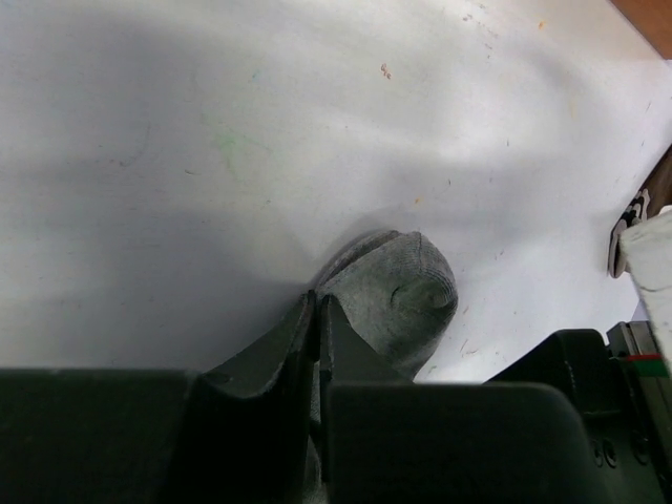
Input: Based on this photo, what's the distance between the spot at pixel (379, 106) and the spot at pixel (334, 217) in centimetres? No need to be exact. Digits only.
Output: 4
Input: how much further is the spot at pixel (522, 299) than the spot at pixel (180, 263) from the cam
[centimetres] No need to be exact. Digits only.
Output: 18
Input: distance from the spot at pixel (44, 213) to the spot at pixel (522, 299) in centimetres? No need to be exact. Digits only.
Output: 28
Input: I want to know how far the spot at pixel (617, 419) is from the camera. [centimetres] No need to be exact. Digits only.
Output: 9
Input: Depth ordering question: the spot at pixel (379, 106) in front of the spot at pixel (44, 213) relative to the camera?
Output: no
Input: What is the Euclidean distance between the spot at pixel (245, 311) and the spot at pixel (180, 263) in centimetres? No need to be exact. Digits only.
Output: 3
